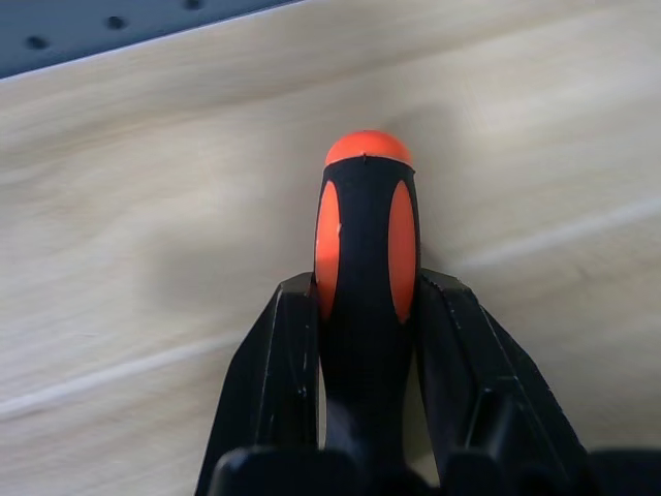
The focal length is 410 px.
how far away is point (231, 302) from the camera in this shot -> Approximately 0.107 meters.
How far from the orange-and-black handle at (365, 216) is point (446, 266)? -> approx 0.029 meters
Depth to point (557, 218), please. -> Roughly 0.112 meters.
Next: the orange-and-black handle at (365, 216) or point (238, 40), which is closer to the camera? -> The nearer one is the orange-and-black handle at (365, 216).
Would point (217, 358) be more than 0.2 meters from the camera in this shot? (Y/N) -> N.
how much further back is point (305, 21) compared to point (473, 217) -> About 0.022 meters.
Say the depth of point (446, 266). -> Somewhere near 0.105 meters.
